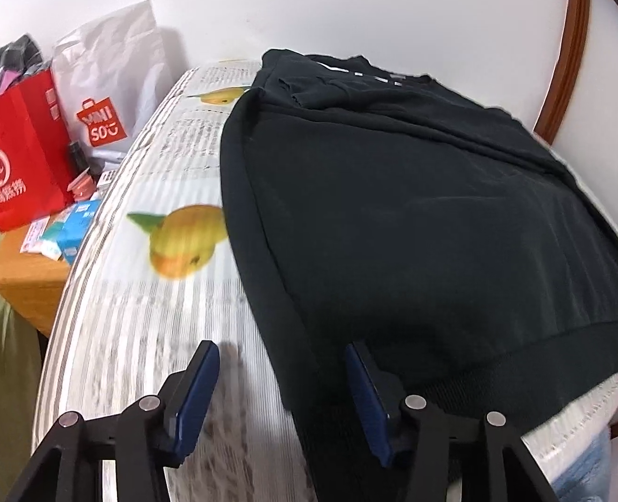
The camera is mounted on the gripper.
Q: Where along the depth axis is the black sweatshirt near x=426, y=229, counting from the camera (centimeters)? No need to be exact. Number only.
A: 18
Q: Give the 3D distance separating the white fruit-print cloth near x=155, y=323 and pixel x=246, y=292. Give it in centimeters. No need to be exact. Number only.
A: 5
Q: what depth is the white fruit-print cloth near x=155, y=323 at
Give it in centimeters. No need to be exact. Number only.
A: 12
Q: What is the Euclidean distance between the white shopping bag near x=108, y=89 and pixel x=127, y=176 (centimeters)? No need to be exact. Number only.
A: 31
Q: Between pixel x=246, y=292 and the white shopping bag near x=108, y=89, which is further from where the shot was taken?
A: white shopping bag near x=108, y=89
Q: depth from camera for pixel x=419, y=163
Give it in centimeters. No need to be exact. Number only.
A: 24
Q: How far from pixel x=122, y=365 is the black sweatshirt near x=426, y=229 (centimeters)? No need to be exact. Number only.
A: 19
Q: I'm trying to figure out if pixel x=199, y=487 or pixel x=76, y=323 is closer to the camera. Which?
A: pixel x=199, y=487
